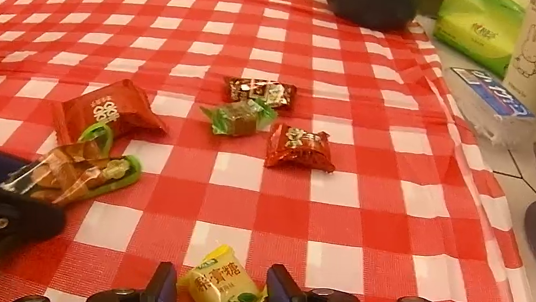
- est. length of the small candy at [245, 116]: 4 centimetres
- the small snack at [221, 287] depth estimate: 15 centimetres
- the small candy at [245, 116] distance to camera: 25 centimetres
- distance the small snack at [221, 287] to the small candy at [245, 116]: 13 centimetres
